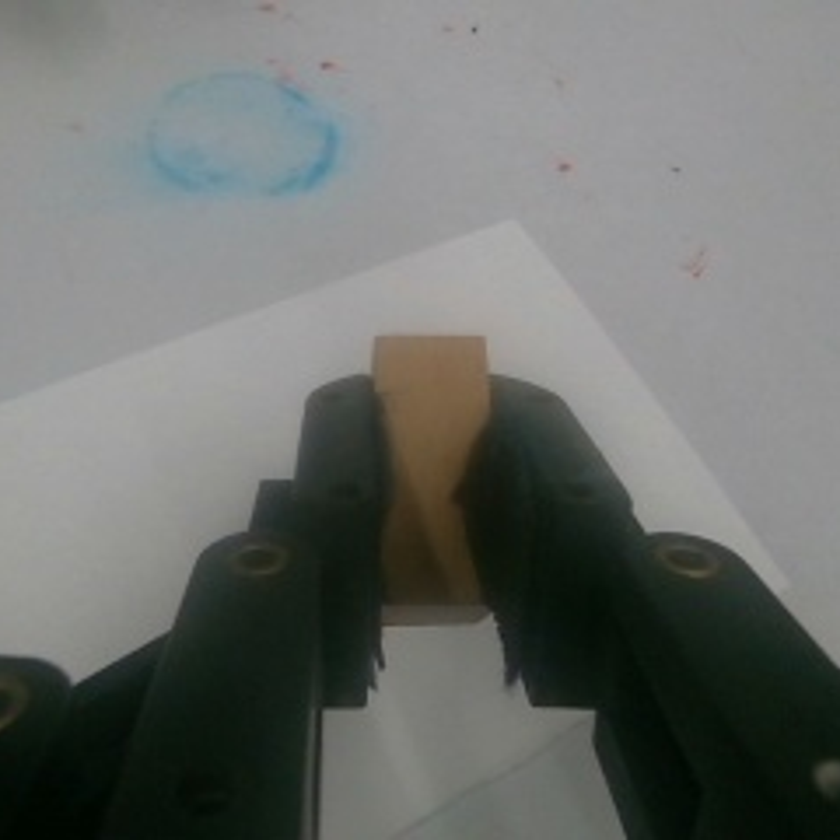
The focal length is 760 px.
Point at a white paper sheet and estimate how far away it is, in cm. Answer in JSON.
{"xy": [106, 470], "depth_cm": 15.2}
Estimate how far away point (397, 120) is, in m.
0.205
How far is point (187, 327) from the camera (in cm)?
16.9
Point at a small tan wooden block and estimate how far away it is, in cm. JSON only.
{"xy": [432, 383], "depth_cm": 10.1}
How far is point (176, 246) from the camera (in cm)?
17.9
